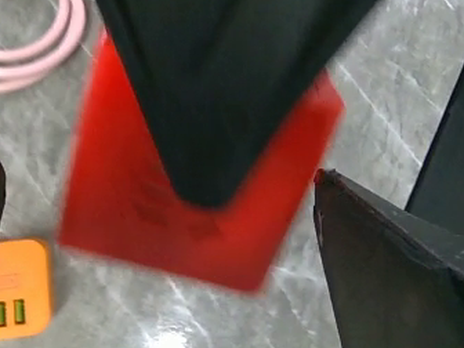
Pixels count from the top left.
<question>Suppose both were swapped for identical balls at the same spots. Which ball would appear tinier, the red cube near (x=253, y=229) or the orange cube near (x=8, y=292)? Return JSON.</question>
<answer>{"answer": "the orange cube"}</answer>
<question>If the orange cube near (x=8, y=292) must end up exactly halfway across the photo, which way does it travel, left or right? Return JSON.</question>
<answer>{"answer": "right"}</answer>
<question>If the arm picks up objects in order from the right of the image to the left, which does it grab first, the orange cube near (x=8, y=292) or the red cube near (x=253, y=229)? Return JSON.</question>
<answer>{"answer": "the red cube"}</answer>
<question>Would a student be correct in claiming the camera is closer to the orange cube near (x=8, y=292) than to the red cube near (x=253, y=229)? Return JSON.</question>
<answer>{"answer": "no"}</answer>
